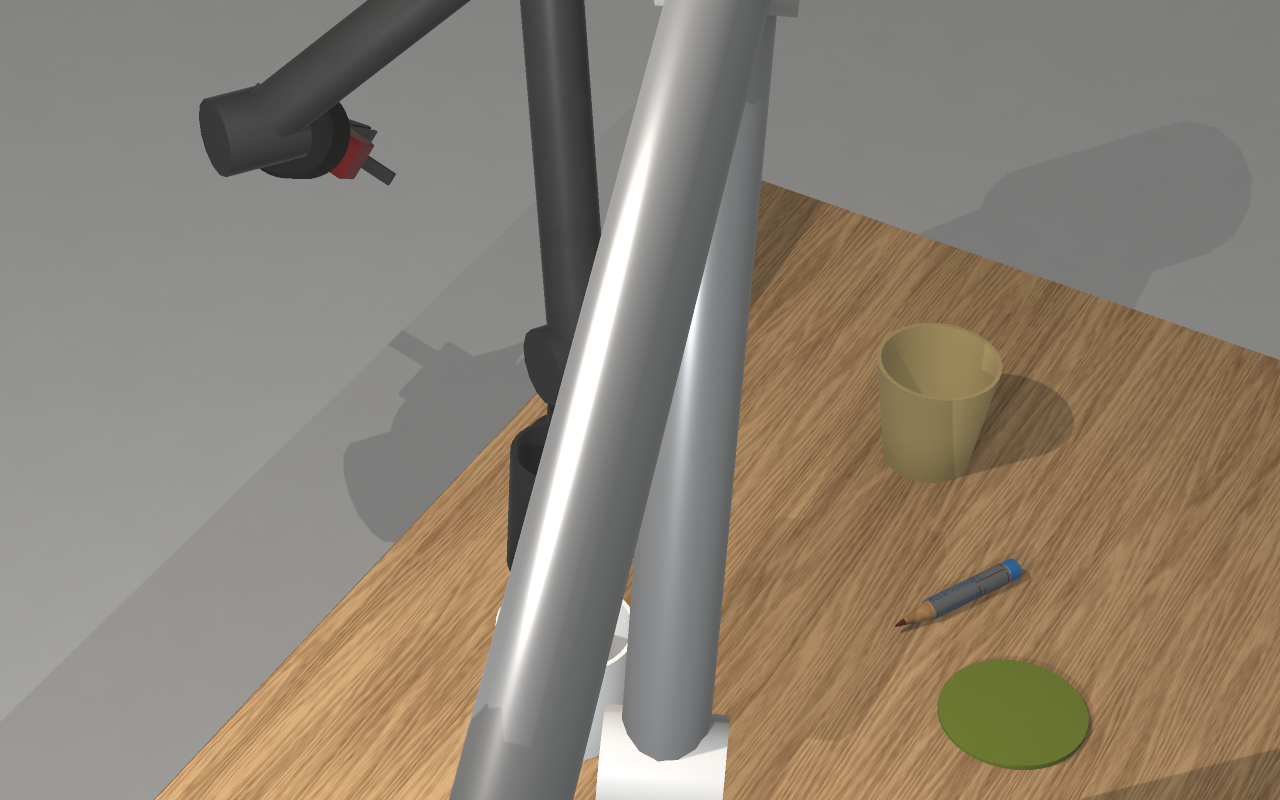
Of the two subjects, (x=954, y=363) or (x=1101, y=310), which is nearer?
(x=954, y=363)

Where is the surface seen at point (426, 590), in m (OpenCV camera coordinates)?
(-0.145, 0.130, 2.068)

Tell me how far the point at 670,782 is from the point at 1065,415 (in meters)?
0.631

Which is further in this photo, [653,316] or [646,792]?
[646,792]

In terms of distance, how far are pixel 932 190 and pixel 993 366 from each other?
4.758 ft

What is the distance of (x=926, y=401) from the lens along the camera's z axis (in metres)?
2.123

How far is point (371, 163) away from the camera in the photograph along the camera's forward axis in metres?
2.210

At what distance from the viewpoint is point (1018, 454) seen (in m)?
2.214

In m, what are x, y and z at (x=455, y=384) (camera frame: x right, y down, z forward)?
(-0.198, -0.017, 3.262)

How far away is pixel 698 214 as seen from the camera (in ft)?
4.680

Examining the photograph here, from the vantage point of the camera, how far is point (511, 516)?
205.6 cm

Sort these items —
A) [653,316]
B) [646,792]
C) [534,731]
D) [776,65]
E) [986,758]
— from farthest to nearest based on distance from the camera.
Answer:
1. [776,65]
2. [986,758]
3. [646,792]
4. [653,316]
5. [534,731]

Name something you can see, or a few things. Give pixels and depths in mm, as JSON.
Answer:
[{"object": "cup", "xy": [934, 398], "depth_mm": 2120}, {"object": "marker", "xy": [964, 592], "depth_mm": 2074}]

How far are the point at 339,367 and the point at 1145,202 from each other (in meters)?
0.998

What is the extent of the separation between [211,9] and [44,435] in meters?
0.852

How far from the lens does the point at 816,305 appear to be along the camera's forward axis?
7.686 ft

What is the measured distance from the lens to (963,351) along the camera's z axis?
219.0 centimetres

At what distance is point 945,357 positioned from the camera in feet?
7.211
